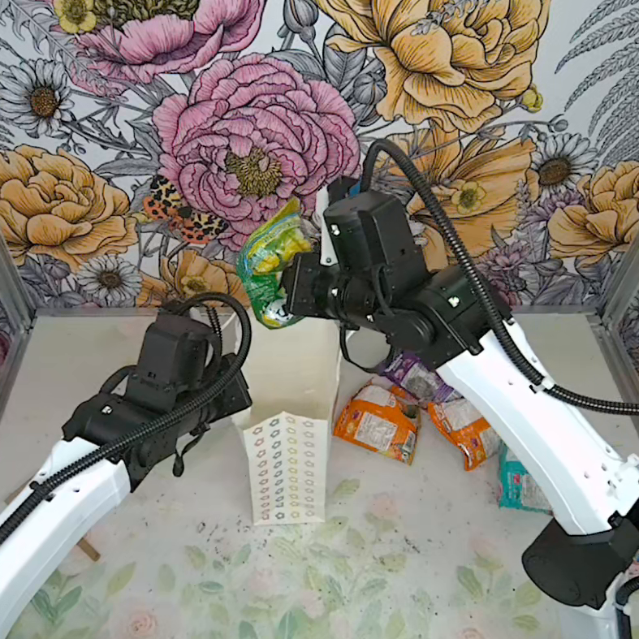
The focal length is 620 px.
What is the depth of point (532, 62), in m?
0.907
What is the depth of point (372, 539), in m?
0.935
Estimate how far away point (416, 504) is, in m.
0.976
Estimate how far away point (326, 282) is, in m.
0.622
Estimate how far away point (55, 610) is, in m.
0.866
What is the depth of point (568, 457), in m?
0.488
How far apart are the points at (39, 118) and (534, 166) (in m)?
0.807
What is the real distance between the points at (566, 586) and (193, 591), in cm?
52.9
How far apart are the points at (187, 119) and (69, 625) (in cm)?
76.8
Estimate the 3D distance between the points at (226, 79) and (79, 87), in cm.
22.1
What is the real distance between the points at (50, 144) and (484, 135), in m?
0.700
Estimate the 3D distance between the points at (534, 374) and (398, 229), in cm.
16.4
